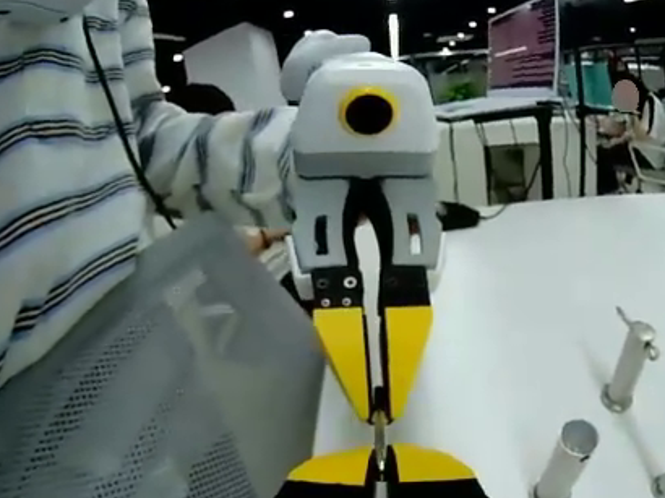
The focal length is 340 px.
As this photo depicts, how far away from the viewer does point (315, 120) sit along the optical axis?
0.162 m

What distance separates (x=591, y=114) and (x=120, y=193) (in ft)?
6.488

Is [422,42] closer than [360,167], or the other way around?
[360,167]

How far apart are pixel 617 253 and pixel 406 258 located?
13.89 inches

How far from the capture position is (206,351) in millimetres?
232

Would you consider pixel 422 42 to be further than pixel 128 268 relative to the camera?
Yes

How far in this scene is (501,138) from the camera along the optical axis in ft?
5.477

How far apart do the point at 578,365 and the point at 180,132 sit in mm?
395

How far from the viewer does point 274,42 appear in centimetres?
426.0

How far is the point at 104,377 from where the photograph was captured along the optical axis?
16.3 centimetres

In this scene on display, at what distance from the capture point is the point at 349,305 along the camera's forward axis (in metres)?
0.143

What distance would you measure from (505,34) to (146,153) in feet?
2.748

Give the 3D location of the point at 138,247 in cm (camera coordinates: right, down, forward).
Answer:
(-14.0, -0.5, 22.2)

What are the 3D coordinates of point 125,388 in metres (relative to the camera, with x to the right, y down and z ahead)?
(-0.128, 0.078, 0.170)

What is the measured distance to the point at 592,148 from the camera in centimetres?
154.7

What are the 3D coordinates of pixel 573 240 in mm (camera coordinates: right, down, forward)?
(311, -21, 374)

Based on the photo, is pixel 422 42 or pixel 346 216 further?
pixel 422 42

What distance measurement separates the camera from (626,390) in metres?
0.148

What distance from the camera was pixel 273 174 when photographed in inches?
10.92

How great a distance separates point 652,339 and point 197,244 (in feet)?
1.070

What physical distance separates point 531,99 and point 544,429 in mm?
597

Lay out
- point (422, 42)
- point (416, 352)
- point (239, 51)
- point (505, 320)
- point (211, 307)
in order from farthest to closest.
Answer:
point (422, 42) → point (239, 51) → point (505, 320) → point (211, 307) → point (416, 352)

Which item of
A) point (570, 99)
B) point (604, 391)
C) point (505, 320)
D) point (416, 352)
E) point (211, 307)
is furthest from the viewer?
point (570, 99)
